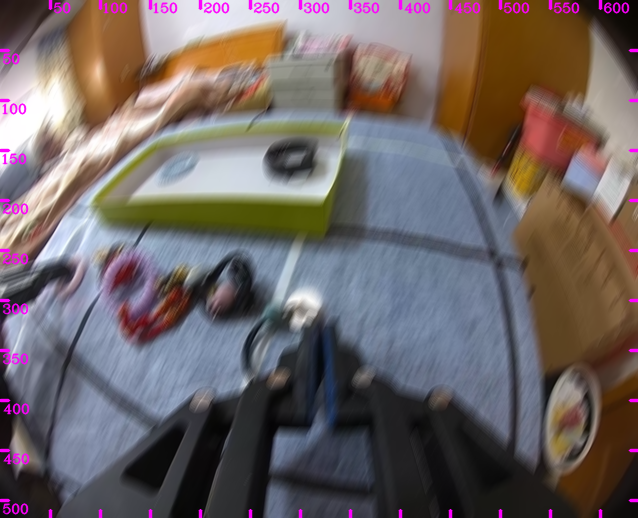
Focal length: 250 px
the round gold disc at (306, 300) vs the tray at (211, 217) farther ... The tray
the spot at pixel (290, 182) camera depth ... 22.2 centimeters
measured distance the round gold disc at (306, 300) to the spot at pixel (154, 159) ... 32.6 centimeters
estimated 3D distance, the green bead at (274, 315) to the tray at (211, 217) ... 9.9 centimeters
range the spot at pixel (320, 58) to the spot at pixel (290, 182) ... 120.2 centimeters
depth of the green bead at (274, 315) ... 13.1 centimeters
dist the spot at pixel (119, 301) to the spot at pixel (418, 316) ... 21.5 centimeters
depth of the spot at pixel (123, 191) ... 23.5 centimeters
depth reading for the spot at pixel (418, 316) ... 13.4 centimeters
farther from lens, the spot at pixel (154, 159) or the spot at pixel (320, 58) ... The spot at pixel (320, 58)
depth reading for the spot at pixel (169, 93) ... 117.6 centimeters
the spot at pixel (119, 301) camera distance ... 14.5 centimeters
